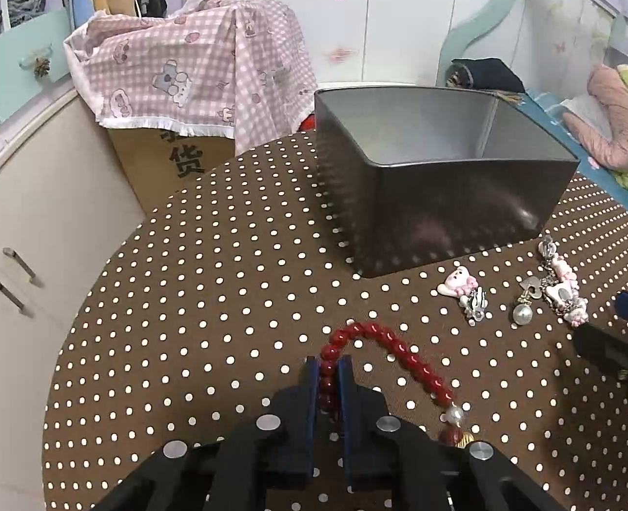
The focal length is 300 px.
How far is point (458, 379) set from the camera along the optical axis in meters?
0.118

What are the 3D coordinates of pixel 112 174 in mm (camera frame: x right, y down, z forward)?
(-589, -253, 720)

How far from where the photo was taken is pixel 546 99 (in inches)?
44.30

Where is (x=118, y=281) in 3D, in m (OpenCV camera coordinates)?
(-0.127, 0.013, 0.166)

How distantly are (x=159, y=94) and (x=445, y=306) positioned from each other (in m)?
0.756

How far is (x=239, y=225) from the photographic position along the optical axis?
0.190m

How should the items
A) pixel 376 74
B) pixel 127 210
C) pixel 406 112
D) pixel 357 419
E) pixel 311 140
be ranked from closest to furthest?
pixel 357 419 → pixel 406 112 → pixel 311 140 → pixel 127 210 → pixel 376 74

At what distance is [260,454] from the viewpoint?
6.2 cm

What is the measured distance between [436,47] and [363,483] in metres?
1.632

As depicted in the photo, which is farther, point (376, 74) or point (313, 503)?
point (376, 74)

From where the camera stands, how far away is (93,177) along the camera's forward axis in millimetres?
633

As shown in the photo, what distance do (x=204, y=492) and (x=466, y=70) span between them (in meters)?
1.463

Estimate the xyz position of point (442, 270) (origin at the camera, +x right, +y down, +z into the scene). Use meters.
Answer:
(0.072, 0.007, 0.159)

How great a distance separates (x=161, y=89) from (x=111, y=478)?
0.753 metres

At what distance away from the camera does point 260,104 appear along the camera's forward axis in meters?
0.611

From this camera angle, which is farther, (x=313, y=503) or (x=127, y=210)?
(x=127, y=210)

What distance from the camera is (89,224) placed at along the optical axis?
63.2 centimetres

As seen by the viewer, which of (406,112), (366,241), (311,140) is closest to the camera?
(366,241)

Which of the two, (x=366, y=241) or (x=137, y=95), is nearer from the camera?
(x=366, y=241)

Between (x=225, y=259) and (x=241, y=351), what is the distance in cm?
5.9

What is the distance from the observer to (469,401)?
111 millimetres

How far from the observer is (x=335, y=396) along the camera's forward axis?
11.1cm

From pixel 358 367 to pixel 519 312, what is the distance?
9.0cm
